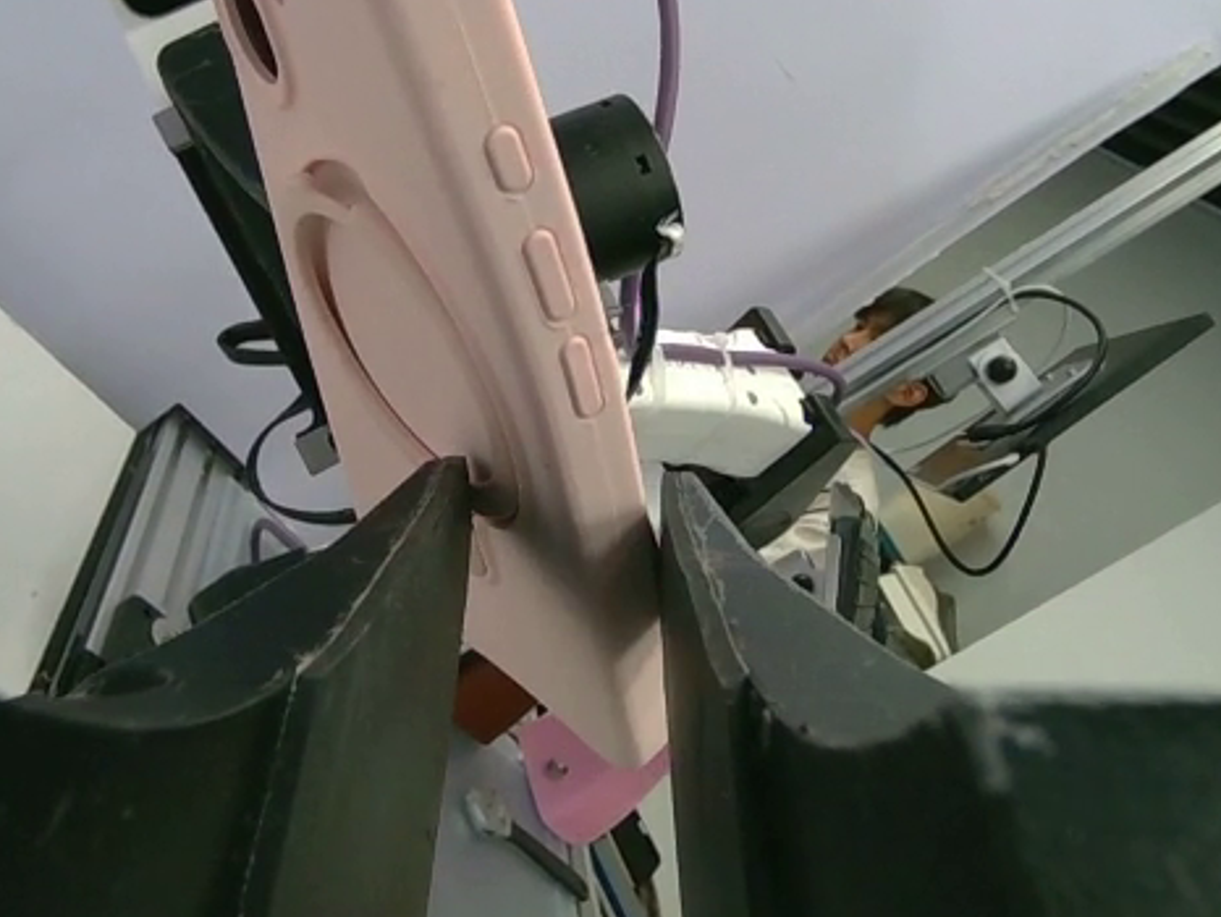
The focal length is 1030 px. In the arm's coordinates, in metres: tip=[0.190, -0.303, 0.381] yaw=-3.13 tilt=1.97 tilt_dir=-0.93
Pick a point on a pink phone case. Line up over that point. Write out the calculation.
Pink phone case: pixel (446, 124)
Going straight down, the gripper lands: left of the picture
Error right in the picture ≈ -0.047 m (measured in the arm's xy plane; from this camera angle, the point appears right of the landing spot)
Error up in the picture ≈ -0.027 m
Picture right, in the arm's axes = (cos(yaw), sin(yaw)) = (cos(-3.13), sin(-3.13)) = (-1.000, -0.012)
Picture up, in the arm's axes = (-sin(yaw), cos(yaw)) = (0.012, -1.000)
Move = error right × picture right + error up × picture up = -0.047 × (-1.000, -0.012) + (-0.027) × (0.012, -1.000) = (0.047, 0.028) m
Goal = tip + move = (0.190, -0.303) + (0.047, 0.028) = (0.237, -0.275) m
Length of the move = √(0.047² + 0.028²) = 0.055 m
Already lined up (within 0.02 m)? 0.055 ≥ 0.02, so no
